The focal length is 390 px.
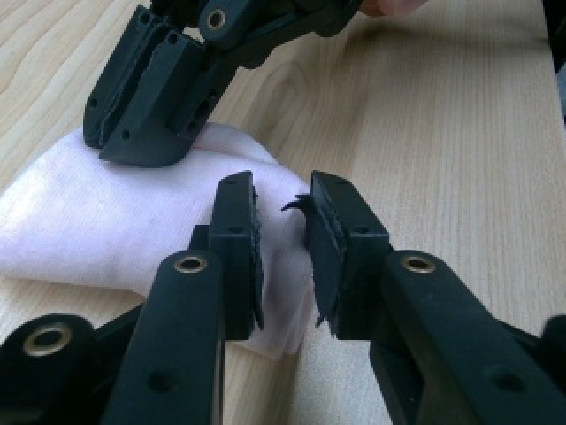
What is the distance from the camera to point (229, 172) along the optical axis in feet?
0.346

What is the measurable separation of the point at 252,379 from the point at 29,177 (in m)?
0.080

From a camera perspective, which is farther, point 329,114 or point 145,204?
point 329,114

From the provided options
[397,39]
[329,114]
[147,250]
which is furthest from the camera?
[397,39]

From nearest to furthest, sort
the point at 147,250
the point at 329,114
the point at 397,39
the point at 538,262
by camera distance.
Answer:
the point at 147,250, the point at 538,262, the point at 329,114, the point at 397,39

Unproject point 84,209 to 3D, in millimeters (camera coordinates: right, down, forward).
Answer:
(-53, -1, 98)

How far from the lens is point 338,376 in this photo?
0.106 metres

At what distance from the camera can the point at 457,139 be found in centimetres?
15.9

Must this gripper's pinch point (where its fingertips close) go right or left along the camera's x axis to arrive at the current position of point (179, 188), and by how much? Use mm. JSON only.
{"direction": "left", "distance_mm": 28}

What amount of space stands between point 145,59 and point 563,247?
14.6 cm

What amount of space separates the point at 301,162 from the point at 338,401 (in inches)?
3.19

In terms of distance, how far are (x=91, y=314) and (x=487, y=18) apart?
232 millimetres

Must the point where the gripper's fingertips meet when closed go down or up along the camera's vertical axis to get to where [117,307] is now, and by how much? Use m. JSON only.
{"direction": "down", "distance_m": 0.025}

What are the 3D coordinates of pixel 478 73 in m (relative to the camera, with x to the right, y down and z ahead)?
(0.090, -0.064, 0.183)

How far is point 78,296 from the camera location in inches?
4.29

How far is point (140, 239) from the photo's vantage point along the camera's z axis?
0.312ft

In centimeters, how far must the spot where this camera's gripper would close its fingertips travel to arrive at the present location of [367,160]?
5.2

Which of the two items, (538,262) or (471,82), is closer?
(538,262)

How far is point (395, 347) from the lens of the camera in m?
0.065

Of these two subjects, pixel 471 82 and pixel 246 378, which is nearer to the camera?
pixel 246 378

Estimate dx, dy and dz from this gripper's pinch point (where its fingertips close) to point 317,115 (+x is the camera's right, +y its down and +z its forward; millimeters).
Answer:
(13, -41, 46)

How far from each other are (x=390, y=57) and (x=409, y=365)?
158mm

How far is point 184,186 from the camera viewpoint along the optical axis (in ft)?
0.328

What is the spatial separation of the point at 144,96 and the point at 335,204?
5.7 centimetres

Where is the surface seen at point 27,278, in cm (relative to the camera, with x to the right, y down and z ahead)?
(-7.0, 1.8, 10.0)

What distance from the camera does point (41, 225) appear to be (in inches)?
3.71

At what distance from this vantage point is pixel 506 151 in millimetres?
158
